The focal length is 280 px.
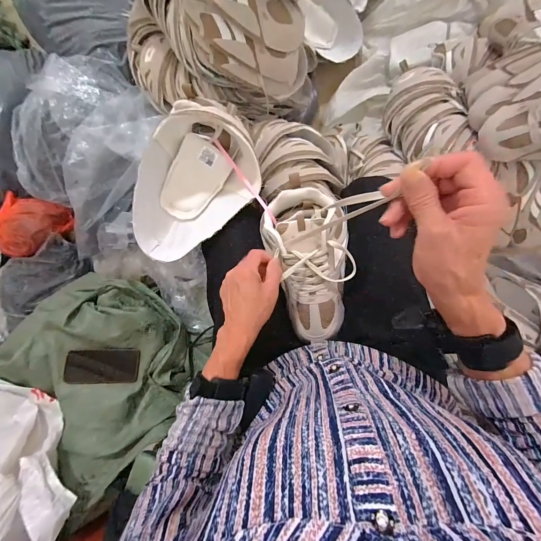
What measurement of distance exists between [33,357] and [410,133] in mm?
1052

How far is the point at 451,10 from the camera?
76.1 centimetres

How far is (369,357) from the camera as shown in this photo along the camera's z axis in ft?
1.211

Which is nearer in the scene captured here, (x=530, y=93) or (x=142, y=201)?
(x=142, y=201)

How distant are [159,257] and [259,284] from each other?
20.0cm

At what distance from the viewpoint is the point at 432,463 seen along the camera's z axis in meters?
0.173

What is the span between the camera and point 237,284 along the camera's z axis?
347 millimetres

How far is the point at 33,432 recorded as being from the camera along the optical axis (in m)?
0.703

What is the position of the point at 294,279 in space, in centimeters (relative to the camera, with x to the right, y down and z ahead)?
(3.8, 1.4, 43.2)

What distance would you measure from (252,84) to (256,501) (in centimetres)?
62.3

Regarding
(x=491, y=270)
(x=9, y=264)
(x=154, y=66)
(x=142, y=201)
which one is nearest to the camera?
(x=142, y=201)

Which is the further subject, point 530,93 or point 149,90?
point 149,90

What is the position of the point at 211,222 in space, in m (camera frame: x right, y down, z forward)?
(-0.098, -0.079, 0.462)

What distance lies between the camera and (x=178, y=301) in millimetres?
729

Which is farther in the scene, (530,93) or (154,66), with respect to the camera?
(154,66)

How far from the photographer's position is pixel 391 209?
239 mm

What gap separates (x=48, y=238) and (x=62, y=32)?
686 millimetres

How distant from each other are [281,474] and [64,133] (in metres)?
0.959

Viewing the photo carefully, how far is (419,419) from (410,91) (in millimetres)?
743

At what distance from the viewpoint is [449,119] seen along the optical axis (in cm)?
61.8

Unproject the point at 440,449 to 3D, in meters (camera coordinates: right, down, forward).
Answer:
(0.109, 0.114, 0.178)

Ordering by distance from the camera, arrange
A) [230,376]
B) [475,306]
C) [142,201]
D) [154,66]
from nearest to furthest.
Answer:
[475,306] → [230,376] → [142,201] → [154,66]

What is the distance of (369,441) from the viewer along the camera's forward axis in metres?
0.201
